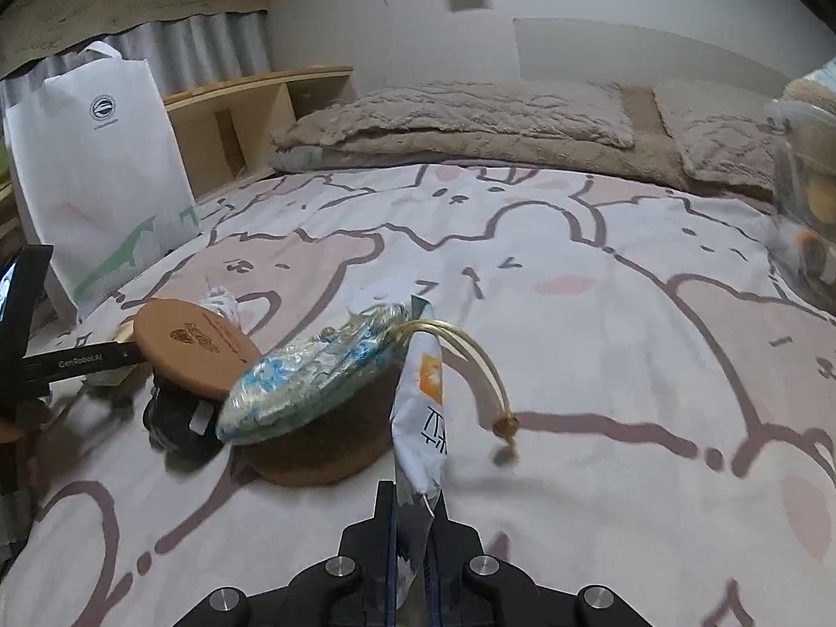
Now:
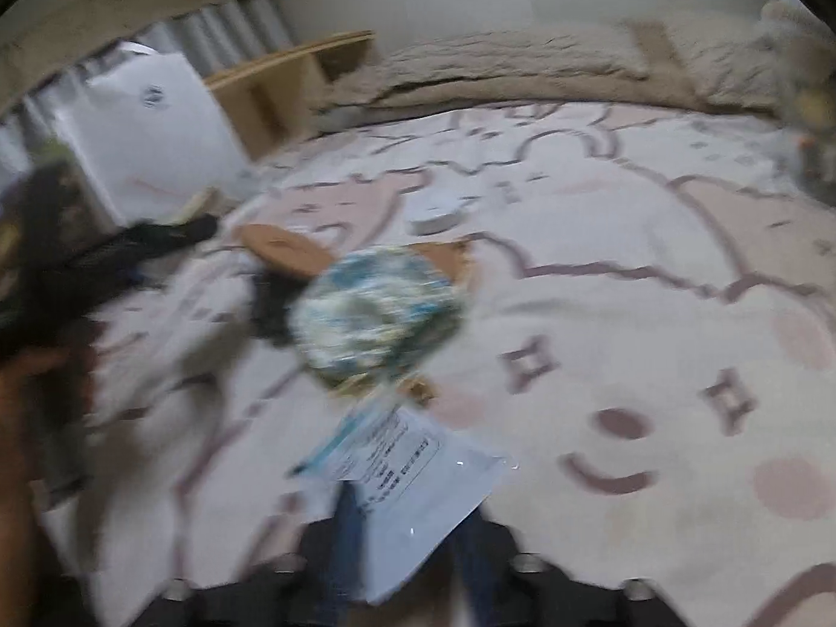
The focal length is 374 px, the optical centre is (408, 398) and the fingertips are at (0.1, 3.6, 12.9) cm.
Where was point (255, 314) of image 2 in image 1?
[153, 434]
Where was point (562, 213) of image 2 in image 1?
[537, 322]
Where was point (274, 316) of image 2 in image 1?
[174, 438]
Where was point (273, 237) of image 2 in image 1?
[177, 324]
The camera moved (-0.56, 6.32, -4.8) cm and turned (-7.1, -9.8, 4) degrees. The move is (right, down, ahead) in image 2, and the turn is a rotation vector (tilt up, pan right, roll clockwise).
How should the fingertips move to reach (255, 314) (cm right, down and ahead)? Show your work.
Match in image 1: (153, 434)
Lens distortion: too large to triangulate
Depth by eye ≈ 27.3 cm
Right of the camera ≈ -12.1 cm
Down from the camera ≈ -6.6 cm
Offset = (right, down, depth) - fingertips = (-12.1, -6.6, 27.3) - (0.1, 3.6, 12.9) = (-12.2, -10.2, 14.4) cm
Between the fingers? no
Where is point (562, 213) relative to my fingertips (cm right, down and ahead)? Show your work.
Match in image 1: (537, 322)
Lens distortion: too large to triangulate
Depth by eye ≈ 24.7 cm
Right of the camera ≈ 11.9 cm
Down from the camera ≈ -14.3 cm
Offset = (right, down, depth) - fingertips = (11.9, -14.3, 24.7) - (0.1, 3.6, 12.9) = (11.8, -17.9, 11.8) cm
Between the fingers? no
